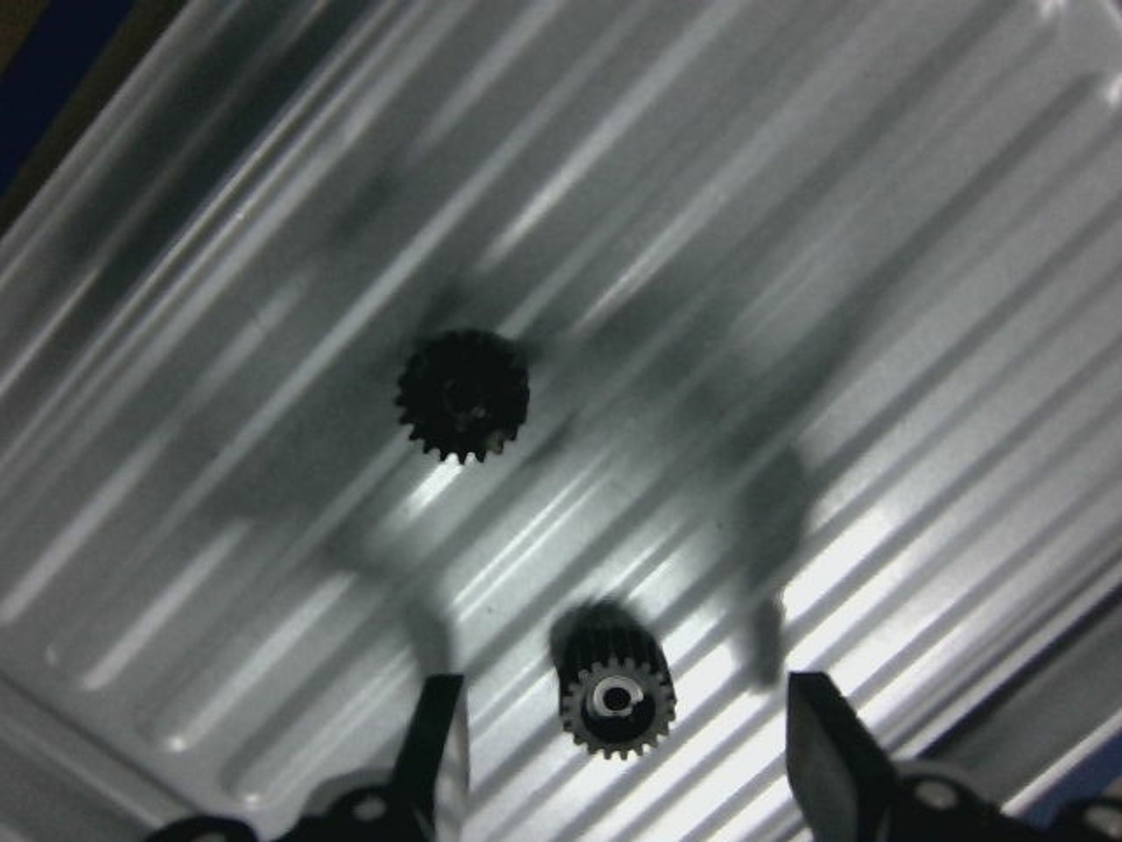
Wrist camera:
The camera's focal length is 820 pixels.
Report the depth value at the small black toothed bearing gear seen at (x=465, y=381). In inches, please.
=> 5.2 in.
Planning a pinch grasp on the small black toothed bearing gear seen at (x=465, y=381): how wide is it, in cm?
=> It's about 2.1 cm across.
